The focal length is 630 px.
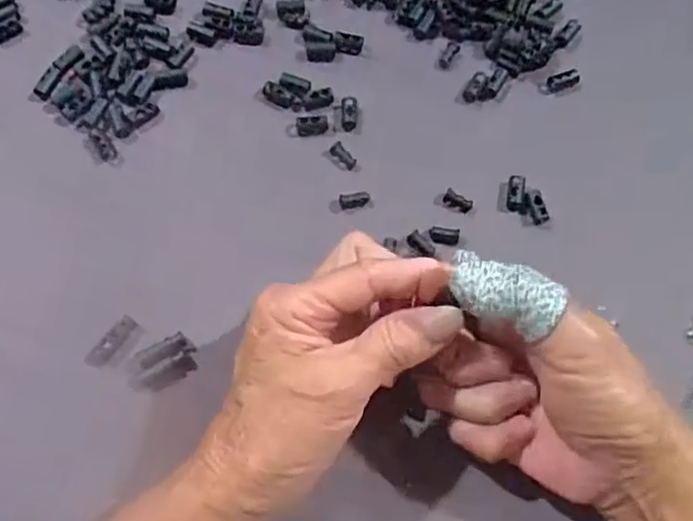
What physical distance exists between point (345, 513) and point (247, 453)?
0.255 ft

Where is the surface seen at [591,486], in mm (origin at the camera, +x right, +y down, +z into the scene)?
(100, 92, 257)

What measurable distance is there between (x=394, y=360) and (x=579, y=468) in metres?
0.09

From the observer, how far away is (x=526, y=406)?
0.27 metres

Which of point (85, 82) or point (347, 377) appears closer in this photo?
point (347, 377)

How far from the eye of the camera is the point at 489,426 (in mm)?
267

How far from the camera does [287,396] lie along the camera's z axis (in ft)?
0.79

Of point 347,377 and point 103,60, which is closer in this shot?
point 347,377

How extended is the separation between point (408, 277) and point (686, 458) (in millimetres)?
125

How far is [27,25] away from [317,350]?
0.958ft

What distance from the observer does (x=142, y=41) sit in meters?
0.38

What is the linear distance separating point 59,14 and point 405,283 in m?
0.29

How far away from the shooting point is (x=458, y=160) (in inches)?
18.39

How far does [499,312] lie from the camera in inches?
9.15

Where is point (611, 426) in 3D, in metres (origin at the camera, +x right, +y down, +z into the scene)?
(0.098, 0.061, 0.232)

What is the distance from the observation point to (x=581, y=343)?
23.1 centimetres

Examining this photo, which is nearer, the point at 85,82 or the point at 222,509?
the point at 222,509

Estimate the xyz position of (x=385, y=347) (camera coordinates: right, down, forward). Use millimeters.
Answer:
(15, 33, 243)

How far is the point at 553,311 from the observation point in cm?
22.9

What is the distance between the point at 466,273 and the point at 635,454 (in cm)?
9.3

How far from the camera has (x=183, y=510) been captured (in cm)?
23.5
